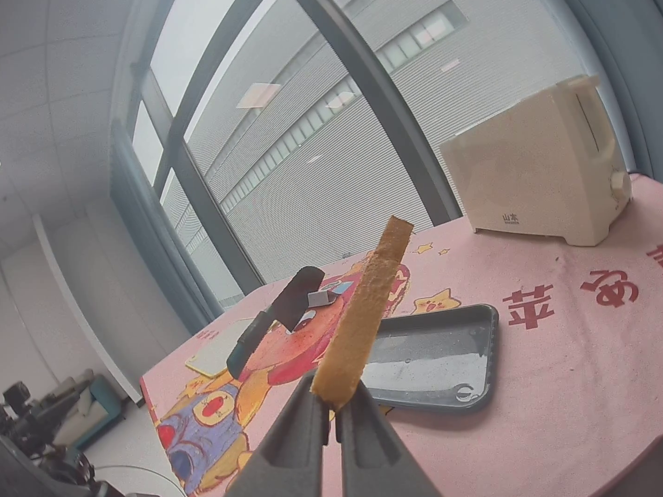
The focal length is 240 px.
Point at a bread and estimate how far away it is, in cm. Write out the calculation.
Position in the image: (362, 316)
Endpoints: (348, 305), (381, 320)
Size in pixels = √((381 − 348)² + (320 − 305)²) = 36 px
Real size ≈ 1.1 cm
Distance from the camera = focal length × real size / size in pixels = 240 × 1.1 / 36 = 7.3 cm
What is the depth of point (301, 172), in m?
1.14
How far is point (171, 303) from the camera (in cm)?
295.6
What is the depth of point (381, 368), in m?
0.21
